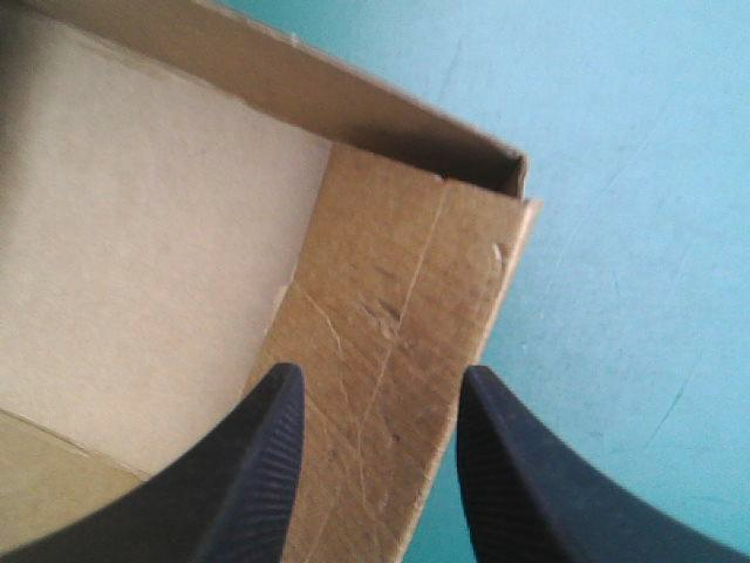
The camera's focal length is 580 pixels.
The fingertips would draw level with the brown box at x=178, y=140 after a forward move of 15.6 cm.
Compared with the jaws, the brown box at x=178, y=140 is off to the left.
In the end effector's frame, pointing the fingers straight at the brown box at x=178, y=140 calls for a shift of 8.8 cm left and 2.9 cm up.
